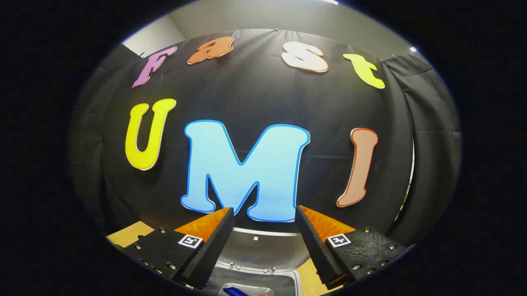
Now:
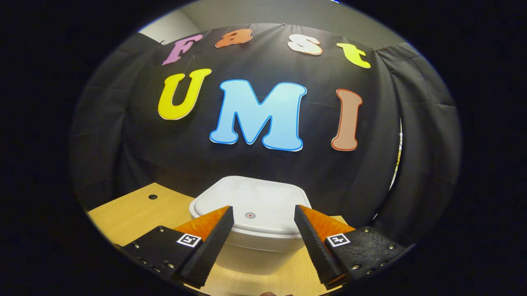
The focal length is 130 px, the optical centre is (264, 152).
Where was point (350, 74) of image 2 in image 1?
[364, 100]
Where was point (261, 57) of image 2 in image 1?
[243, 78]
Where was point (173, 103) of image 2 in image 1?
[138, 148]
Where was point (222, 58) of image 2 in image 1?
[192, 80]
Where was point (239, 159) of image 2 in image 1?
hidden
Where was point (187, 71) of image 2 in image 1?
[152, 100]
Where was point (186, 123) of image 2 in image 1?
[155, 174]
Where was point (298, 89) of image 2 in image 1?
[297, 136]
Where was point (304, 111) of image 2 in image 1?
[305, 170]
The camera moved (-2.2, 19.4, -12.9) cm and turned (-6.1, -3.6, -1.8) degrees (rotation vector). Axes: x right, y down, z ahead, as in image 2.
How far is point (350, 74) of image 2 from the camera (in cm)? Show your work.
Match in image 1: (364, 100)
Lens distortion: too large to triangulate
Depth: about 42.3 cm
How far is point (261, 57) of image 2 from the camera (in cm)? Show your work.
Match in image 1: (243, 78)
Lens distortion: too large to triangulate
Depth: about 44.8 cm
